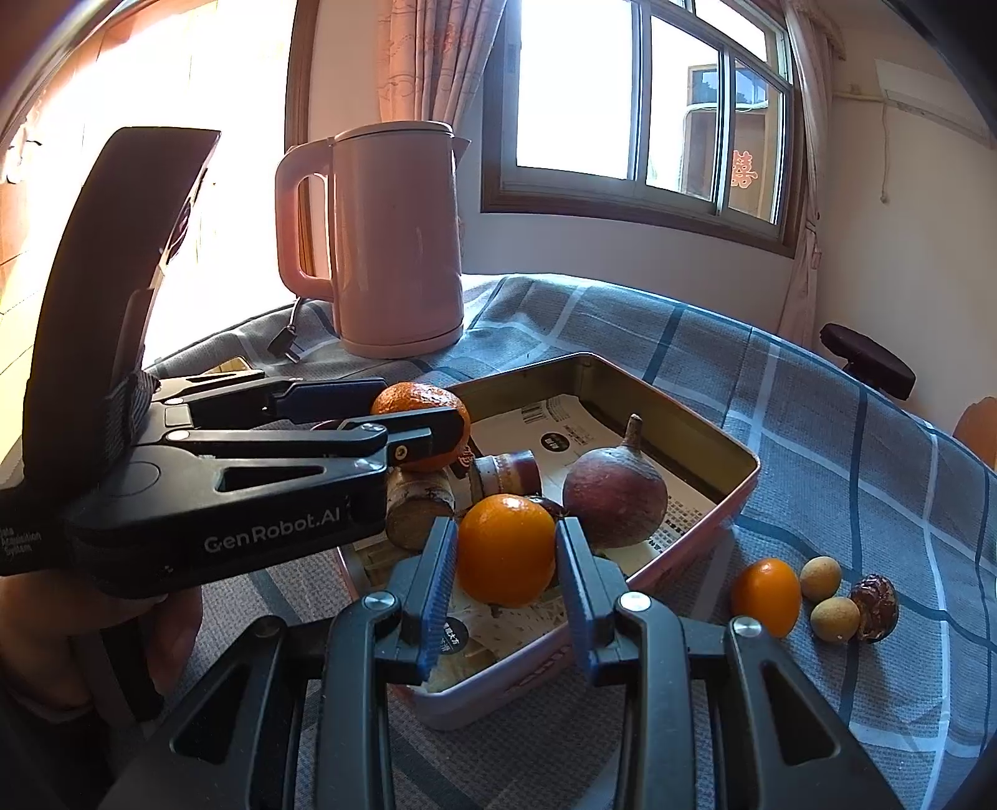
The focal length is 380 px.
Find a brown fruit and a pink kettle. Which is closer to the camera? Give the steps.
Brown fruit: pixel (614, 490), depth ≈ 15.8 cm
Pink kettle: pixel (392, 285), depth ≈ 32.9 cm
Compare the depths: 15.8 < 32.9
Closer to the camera: brown fruit
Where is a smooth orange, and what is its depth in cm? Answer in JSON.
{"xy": [506, 533], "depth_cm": 11.6}
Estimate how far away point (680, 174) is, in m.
1.210
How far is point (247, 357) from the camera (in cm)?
33.9
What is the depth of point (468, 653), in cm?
13.6
